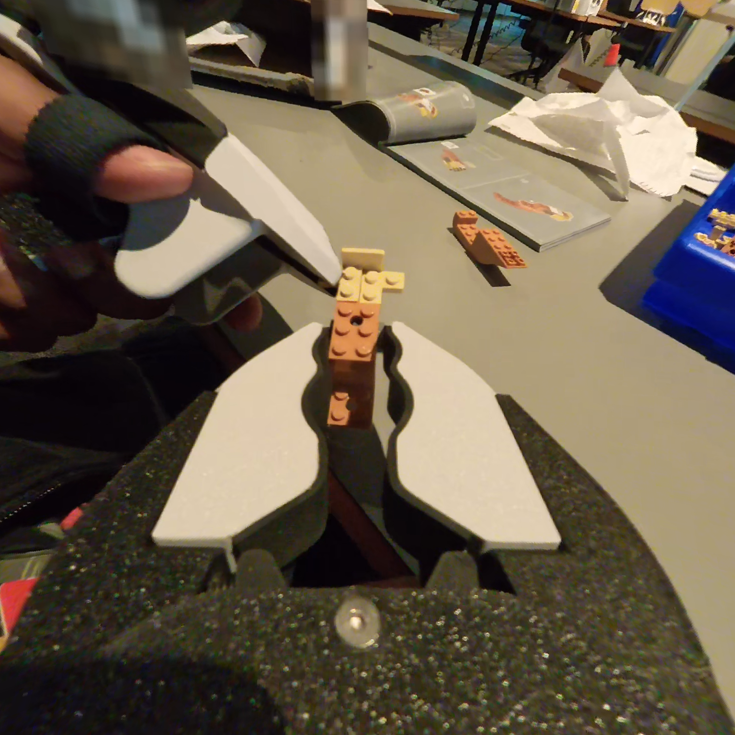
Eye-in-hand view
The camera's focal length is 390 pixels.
Is the camera closer to the spot at (550, 272) than to the spot at (224, 244)?

No.

Find the depth of the spot at (152, 372). Roughly is fine. Reply in plain English.

10 in from the camera.

How far does the camera sit from the spot at (604, 294)? Roughly is fine. Reply in plain English.

Somewhere near 11 in.

